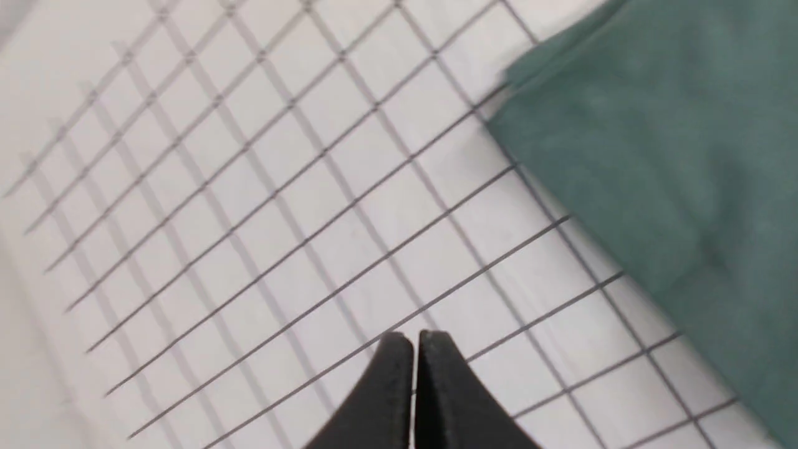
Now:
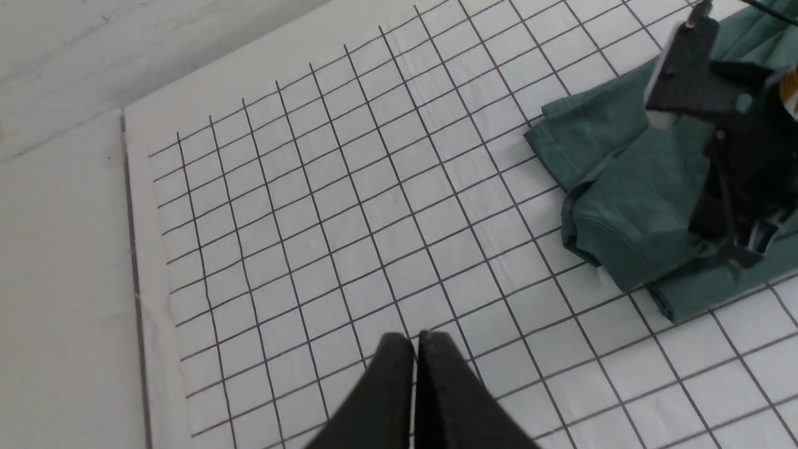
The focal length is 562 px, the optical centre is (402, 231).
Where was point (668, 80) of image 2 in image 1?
moved
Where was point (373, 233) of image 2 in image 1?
[336, 291]
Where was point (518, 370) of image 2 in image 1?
out of view
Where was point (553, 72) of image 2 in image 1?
out of view
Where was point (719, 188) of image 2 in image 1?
out of view
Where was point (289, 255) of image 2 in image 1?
[227, 335]
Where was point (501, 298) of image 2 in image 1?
[559, 396]
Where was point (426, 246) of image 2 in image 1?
[421, 310]
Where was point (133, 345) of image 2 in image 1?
out of view
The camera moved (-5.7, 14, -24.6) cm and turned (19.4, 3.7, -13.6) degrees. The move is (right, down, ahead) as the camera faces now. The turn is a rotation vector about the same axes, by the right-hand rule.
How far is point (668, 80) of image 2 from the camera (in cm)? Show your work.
In image 1: it moved, so can't triangulate
Estimated depth ≈ 32.6 cm
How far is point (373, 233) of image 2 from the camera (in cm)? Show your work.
In image 1: (336, 291)
Lens distortion: small
Without the rotation = (336, 291) rotated by (-19.4, -3.7, 13.6) degrees = (253, 474)
Disparity in y = 474 - 233 = 241 px
Pixels from centre = 474 - 231 = 243 px
Depth = (focal length · move down - pixels from centre · move ahead) / disparity = (562 · 14 - 243 · (-24.6)) / 241 = (7868 - (-5977.8)) / 241 = 13845.8 / 241 = 57.5 cm
